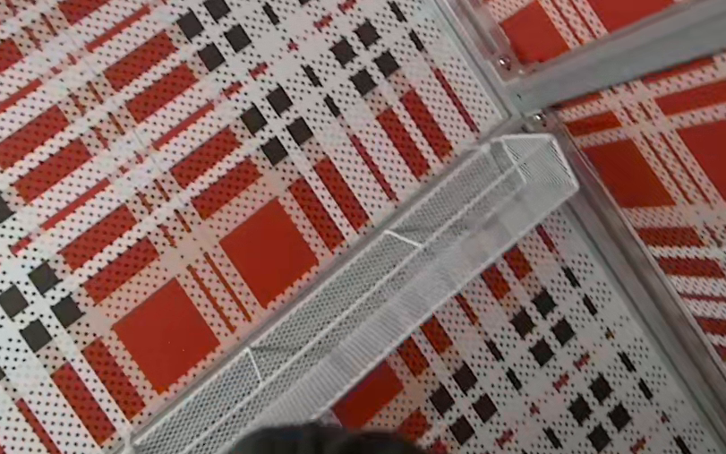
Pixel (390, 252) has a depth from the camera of 55.3cm.
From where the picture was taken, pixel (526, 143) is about 54.9cm away.
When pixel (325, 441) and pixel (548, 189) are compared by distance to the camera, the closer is pixel (325, 441).
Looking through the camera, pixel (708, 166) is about 50.7cm away.
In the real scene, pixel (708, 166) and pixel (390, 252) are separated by 26.1cm, point to point.
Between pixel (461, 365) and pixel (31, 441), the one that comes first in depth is pixel (31, 441).
